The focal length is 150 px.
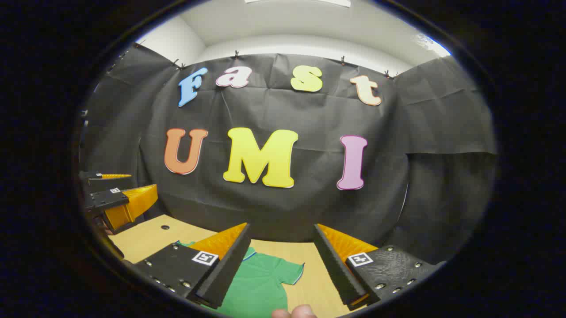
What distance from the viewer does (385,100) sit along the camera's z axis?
26.47 inches

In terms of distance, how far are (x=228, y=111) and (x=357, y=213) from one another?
949mm

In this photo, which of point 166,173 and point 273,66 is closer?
point 166,173

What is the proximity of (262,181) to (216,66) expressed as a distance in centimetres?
96.1

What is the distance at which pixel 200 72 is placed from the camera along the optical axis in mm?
683

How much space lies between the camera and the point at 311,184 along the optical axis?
2.143 ft

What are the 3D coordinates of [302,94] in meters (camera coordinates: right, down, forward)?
(0.105, -0.441, 0.711)

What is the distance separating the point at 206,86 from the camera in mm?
682

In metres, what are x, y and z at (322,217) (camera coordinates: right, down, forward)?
(0.195, 0.316, 0.649)

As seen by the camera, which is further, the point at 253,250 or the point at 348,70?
the point at 348,70

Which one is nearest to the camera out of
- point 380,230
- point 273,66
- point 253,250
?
point 253,250

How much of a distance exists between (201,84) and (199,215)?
931mm

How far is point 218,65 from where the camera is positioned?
0.70 metres

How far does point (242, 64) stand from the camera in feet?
2.41

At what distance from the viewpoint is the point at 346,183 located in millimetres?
645

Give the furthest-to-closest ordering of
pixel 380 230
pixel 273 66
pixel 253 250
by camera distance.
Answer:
pixel 273 66 > pixel 380 230 > pixel 253 250

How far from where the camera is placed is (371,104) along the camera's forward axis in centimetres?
68.6

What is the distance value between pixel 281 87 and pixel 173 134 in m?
0.73

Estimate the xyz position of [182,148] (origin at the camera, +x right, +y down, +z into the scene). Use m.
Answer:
(-0.572, -0.093, 0.653)

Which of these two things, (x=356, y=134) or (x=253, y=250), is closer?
(x=253, y=250)

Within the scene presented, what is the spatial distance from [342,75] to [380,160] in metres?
0.68

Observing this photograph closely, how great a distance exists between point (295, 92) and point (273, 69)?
0.884ft

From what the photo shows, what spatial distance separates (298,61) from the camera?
0.74 m
